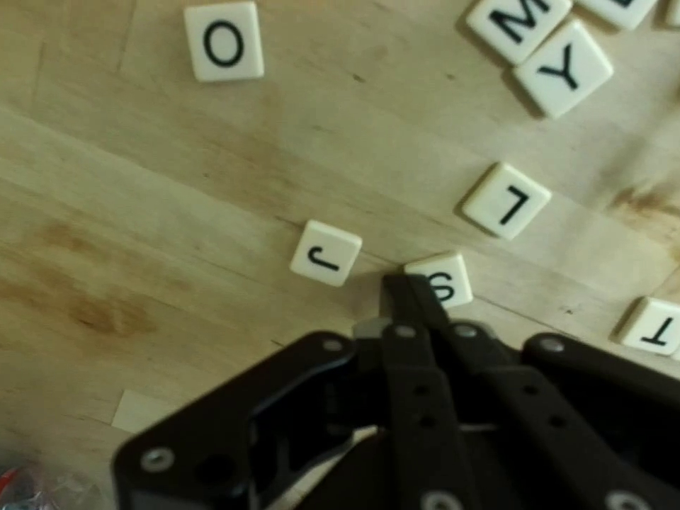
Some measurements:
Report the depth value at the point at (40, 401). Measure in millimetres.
205 mm.

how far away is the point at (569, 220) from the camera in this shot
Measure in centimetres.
16 cm.

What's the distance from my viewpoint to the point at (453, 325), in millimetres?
132 mm.

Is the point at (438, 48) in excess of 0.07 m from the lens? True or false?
True.

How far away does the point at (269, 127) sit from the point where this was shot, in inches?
6 in.

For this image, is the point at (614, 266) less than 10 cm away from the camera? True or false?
False.

